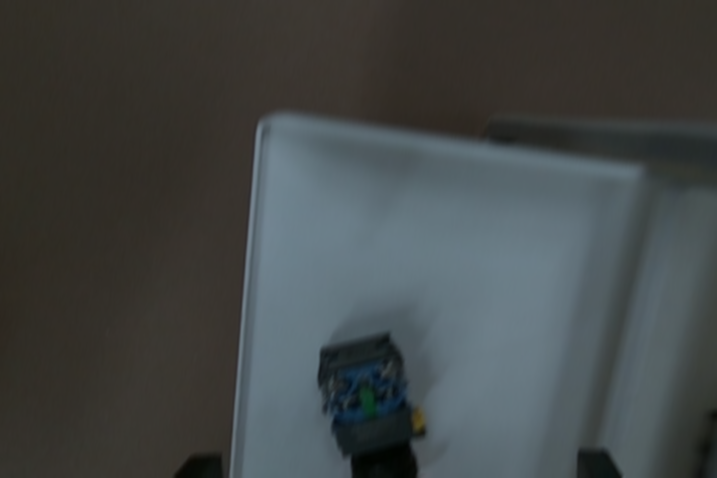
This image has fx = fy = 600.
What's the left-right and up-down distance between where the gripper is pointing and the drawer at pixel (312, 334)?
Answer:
Left 4.3 centimetres, up 1.1 centimetres
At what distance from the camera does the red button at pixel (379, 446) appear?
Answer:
24.0 centimetres
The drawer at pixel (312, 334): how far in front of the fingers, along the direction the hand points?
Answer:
9.3 centimetres
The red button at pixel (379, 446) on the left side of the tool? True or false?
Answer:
True
